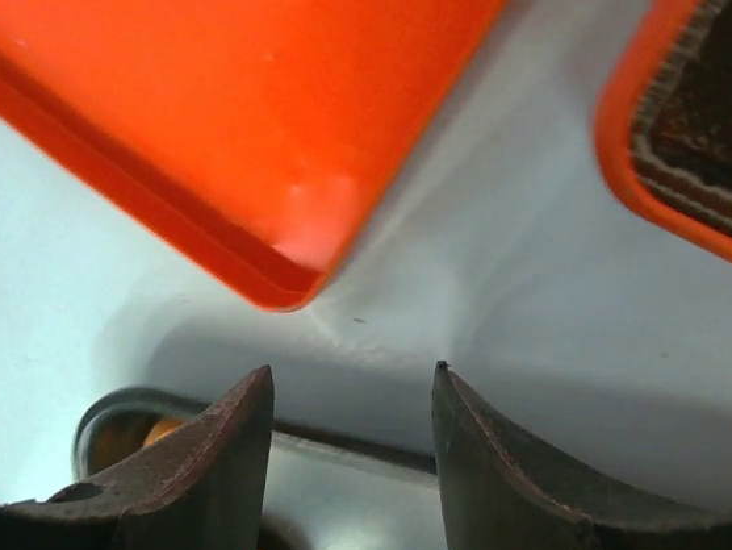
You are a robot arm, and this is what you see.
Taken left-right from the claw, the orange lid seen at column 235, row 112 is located 31 millimetres left.
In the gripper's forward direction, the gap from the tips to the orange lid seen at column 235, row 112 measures 56 millimetres.
